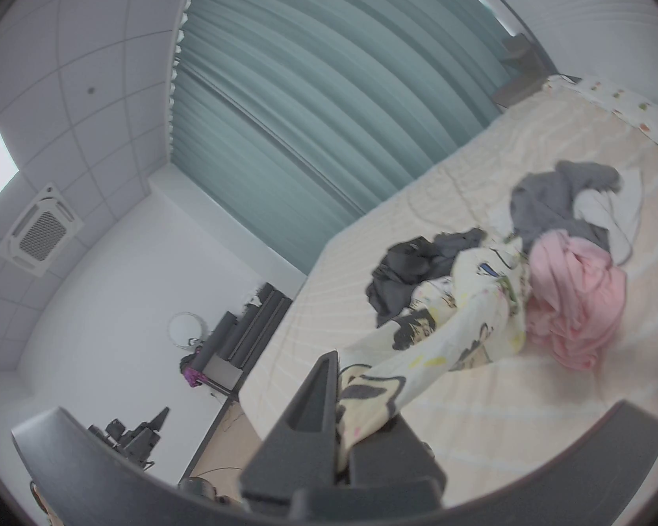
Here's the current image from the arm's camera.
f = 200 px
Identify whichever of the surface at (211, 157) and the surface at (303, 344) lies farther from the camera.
the surface at (211, 157)
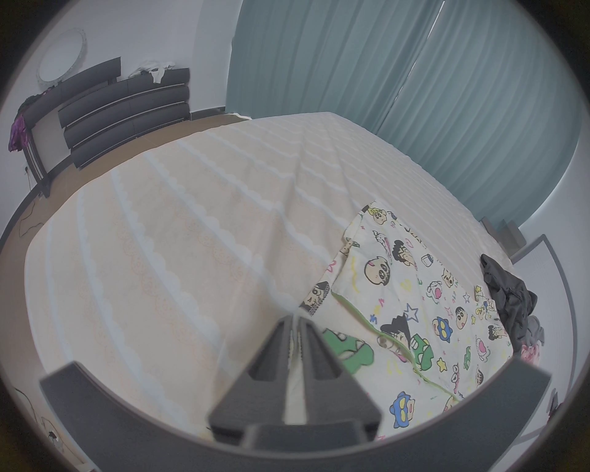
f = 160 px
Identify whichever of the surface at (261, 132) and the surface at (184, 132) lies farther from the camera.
the surface at (184, 132)
